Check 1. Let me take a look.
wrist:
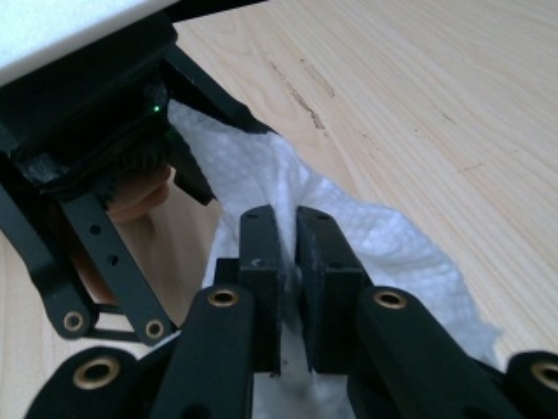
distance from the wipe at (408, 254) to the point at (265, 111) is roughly 8 in
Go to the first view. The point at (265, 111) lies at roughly 11 in from the camera.
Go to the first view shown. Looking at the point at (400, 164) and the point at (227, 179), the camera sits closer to the point at (227, 179).
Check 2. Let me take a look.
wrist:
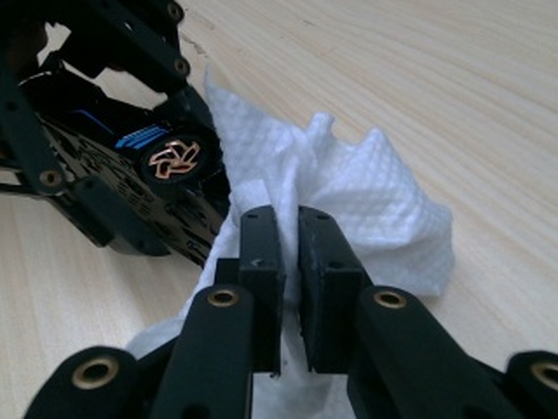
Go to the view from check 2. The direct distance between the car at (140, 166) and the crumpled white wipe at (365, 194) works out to 3 in.
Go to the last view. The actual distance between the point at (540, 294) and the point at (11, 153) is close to 7 in.
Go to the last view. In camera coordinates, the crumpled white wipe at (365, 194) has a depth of 5 in.
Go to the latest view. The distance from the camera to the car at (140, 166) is 5 in.
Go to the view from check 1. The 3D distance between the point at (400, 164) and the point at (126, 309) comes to 7 in.
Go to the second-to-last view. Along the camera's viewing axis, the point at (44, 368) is 6 in out.
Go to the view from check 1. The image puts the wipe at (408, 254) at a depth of 4 in.
